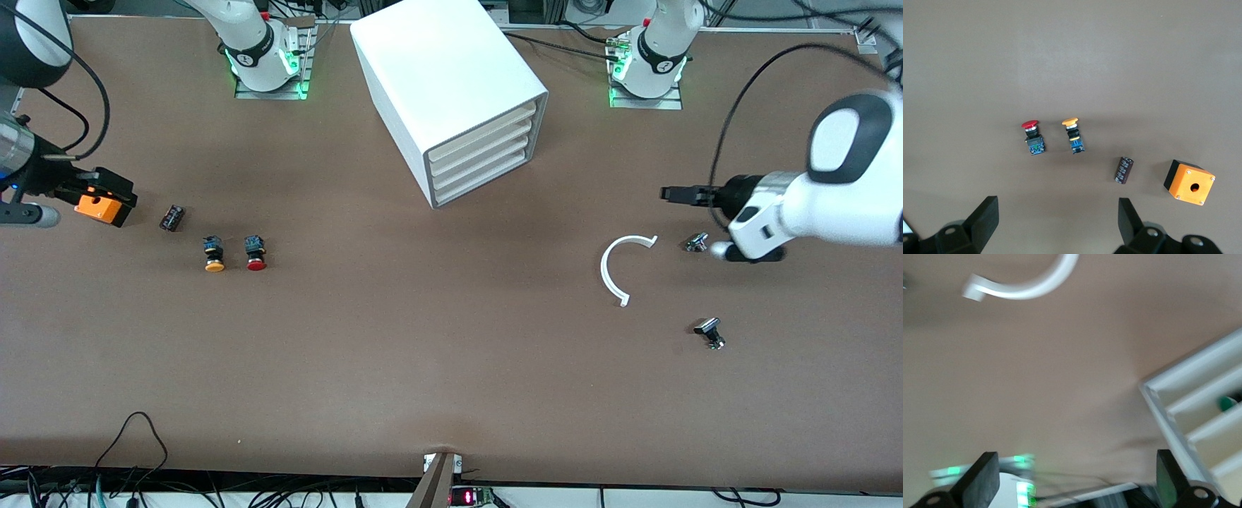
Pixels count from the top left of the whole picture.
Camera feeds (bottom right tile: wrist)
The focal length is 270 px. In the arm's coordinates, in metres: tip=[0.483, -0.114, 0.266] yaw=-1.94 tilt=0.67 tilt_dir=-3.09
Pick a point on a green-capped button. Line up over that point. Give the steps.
Green-capped button: at (1227, 404)
Spot straight below the gripper: (1026, 283)
Error right in the picture ≈ 0.330 m
Error up in the picture ≈ -0.256 m
Picture right, in the arm's axes = (cos(yaw), sin(yaw)) = (cos(-1.94), sin(-1.94)) = (-0.361, -0.933)
Picture up, in the arm's axes = (-sin(yaw), cos(yaw)) = (0.933, -0.361)
Move = error right × picture right + error up × picture up = 0.330 × (-0.361, -0.933) + (-0.256) × (0.933, -0.361) = (-0.358, -0.215) m
Target = tip + move = (0.483, -0.114) + (-0.358, -0.215) = (0.125, -0.329) m
Distance to move = √((-0.358)² + (-0.215)²) = 0.418 m
Lined up to begin with (within 0.02 m)? 0.418 ≥ 0.02, so no
